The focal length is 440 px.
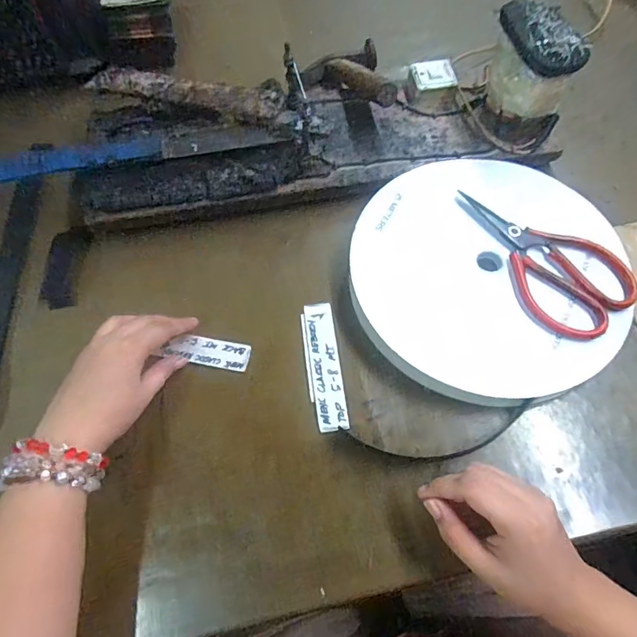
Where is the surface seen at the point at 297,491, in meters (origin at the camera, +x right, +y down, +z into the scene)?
(-0.017, 0.140, 0.358)

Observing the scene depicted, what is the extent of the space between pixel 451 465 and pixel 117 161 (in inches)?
16.45

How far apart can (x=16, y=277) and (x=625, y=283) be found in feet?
1.908

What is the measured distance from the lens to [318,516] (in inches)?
13.70

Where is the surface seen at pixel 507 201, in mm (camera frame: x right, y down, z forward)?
(185, -114, 432)

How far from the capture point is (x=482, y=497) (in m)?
0.285

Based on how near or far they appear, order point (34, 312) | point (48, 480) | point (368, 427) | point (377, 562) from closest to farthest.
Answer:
point (48, 480), point (377, 562), point (368, 427), point (34, 312)

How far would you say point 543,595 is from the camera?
0.902 ft

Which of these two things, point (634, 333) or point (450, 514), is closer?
point (450, 514)

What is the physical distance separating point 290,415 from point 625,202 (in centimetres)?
41.8

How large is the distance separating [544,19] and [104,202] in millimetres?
450

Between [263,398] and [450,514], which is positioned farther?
[263,398]

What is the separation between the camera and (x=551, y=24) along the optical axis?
0.399 metres

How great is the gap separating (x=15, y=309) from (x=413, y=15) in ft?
2.267

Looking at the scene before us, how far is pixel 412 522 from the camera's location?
0.345m

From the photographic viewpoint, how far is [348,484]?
356mm

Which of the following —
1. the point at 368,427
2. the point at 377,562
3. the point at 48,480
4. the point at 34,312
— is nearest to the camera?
the point at 48,480

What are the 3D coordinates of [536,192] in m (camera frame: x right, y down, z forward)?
(0.216, -0.125, 0.440)

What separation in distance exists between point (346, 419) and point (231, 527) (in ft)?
0.406

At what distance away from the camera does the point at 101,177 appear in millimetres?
435

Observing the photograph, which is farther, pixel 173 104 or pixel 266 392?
pixel 173 104

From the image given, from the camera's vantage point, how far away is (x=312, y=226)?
1.486ft

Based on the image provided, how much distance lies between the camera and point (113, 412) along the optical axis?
0.327 metres
